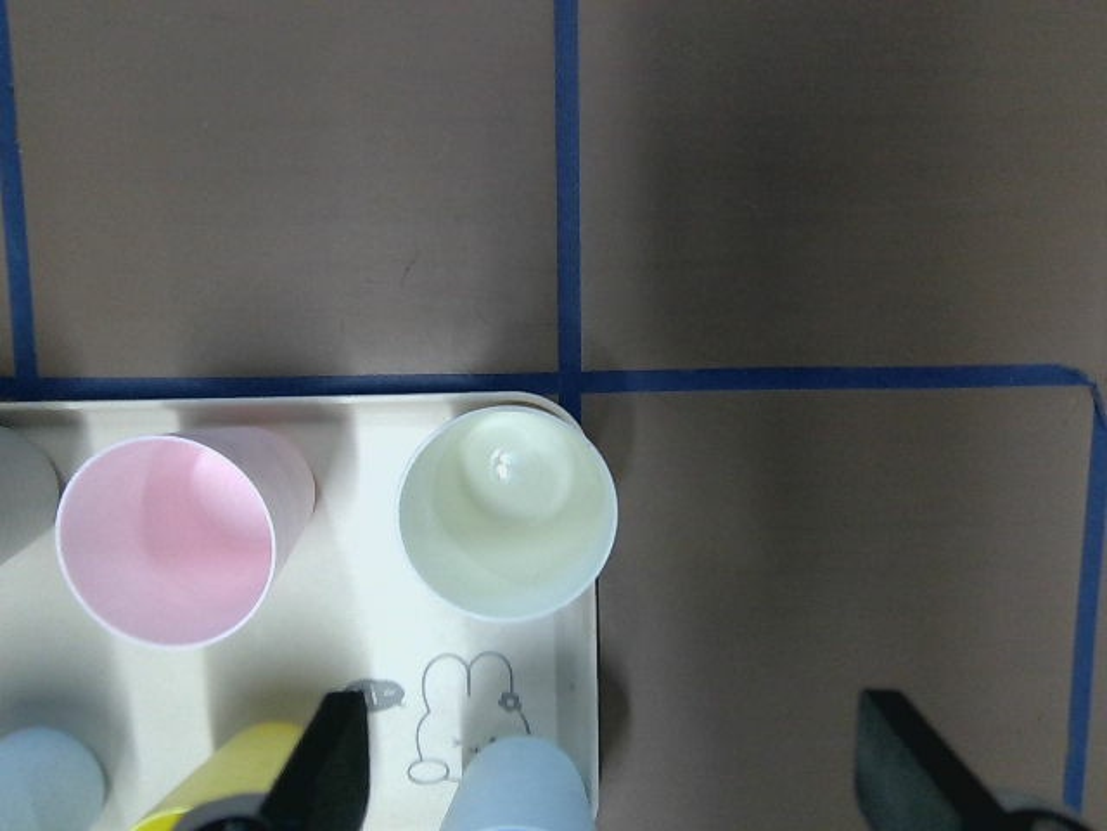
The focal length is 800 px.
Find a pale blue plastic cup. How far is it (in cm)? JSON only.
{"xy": [521, 786], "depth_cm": 32.3}
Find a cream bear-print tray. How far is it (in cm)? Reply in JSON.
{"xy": [452, 682], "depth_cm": 36.6}
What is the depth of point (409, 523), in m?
0.288
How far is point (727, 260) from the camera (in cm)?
34.2
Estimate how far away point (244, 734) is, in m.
0.356
